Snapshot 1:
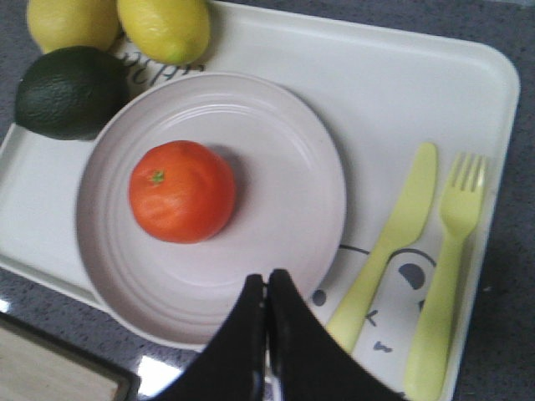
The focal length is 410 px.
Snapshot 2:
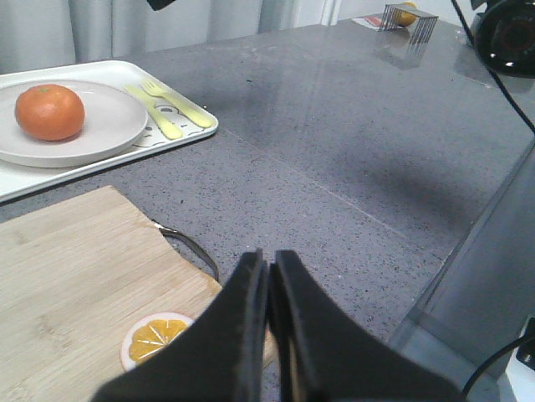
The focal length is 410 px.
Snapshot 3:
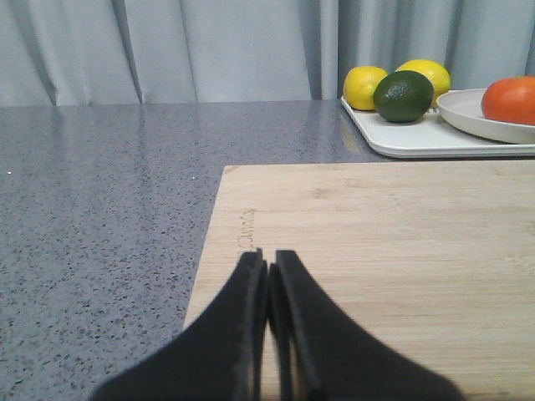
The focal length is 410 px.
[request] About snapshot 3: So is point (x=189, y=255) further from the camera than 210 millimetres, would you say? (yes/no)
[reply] Yes
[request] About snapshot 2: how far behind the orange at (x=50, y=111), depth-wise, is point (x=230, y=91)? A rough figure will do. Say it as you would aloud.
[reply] Two hundred fifty-three millimetres
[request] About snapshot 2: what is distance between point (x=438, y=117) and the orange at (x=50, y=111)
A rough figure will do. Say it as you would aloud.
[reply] Six hundred twenty-eight millimetres
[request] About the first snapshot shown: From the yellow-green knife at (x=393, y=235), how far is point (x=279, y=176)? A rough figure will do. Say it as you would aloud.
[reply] Eighty-nine millimetres
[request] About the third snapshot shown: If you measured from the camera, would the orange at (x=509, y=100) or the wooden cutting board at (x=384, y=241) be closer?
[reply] The wooden cutting board
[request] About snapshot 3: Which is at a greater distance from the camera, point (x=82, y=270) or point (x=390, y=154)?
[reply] Point (x=390, y=154)
